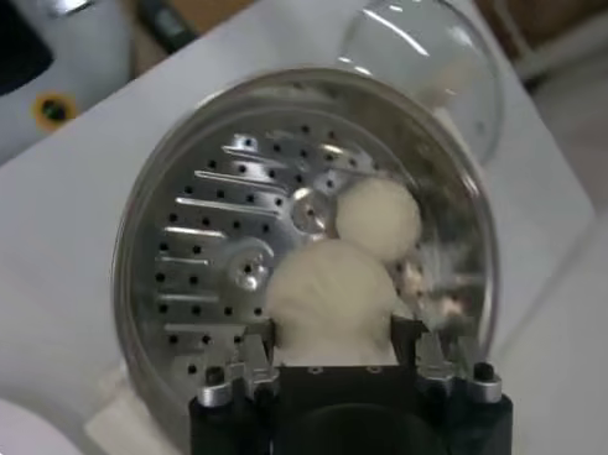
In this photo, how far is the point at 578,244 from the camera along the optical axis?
2.290 feet

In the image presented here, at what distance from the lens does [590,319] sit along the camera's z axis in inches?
22.36

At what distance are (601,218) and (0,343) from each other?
896 mm

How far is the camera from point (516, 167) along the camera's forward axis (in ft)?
2.147

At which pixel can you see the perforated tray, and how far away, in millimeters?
(214, 266), 325 millimeters

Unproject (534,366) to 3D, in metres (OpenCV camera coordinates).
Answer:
(0.332, 0.201, 0.570)

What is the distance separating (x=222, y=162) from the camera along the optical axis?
33.5cm

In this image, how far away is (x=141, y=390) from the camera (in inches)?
10.09

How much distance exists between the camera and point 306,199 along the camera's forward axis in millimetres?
357

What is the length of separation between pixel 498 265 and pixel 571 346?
0.325 meters

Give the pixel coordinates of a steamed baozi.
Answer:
[332, 303]

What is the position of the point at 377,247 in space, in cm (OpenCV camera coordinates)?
(6.0, 1.7, 33.3)

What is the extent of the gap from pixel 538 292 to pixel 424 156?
452 mm

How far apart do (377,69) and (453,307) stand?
366mm

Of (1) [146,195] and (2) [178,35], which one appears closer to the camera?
(1) [146,195]

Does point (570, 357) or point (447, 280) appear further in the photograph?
point (570, 357)

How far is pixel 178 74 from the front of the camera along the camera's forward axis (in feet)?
1.575

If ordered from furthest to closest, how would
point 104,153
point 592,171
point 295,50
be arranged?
point 592,171 → point 295,50 → point 104,153

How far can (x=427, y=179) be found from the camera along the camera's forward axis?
1.203 feet
